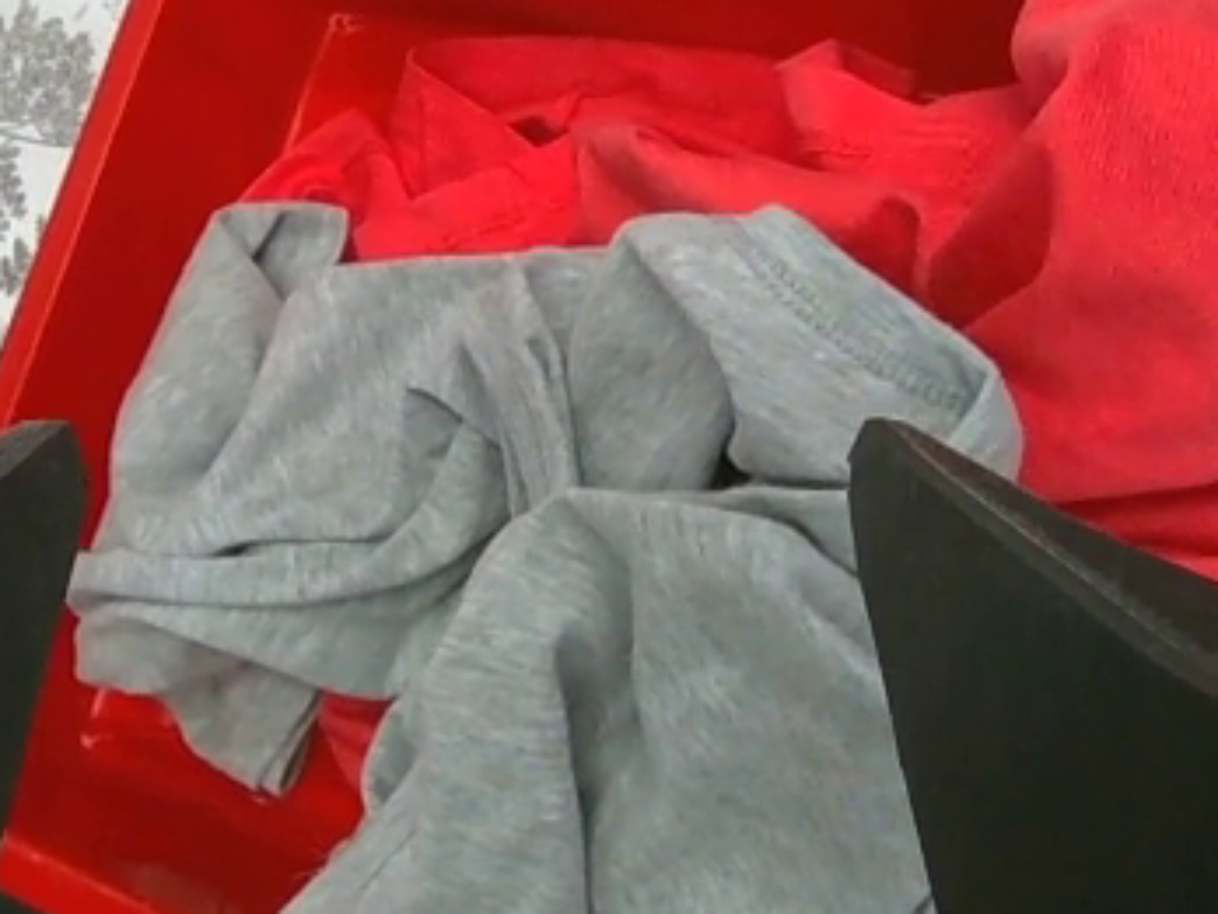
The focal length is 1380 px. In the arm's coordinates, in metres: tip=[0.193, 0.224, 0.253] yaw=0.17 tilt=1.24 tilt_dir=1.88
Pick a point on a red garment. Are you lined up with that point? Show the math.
Red garment: at (1216, 257)
Going straight down, the gripper lands at: (688, 567)
Gap right in the picture ≈ 0.088 m
Gap up in the picture ≈ 0.043 m
Picture right, in the arm's axes = (cos(yaw), sin(yaw)) = (cos(0.17), sin(0.17)) = (0.986, 0.169)
Picture up, in the arm's axes = (-sin(yaw), cos(yaw)) = (-0.169, 0.986)
Move = gap right × picture right + gap up × picture up = 0.088 × (0.986, 0.169) + 0.043 × (-0.169, 0.986) = (0.080, 0.057) m
New position = tip + move = (0.193, 0.224) + (0.080, 0.057) = (0.273, 0.281) m
Length of the move = √(0.080² + 0.057²) = 0.098 m
Lined up (within 0.02 m)? 0.098 ≥ 0.02, so no
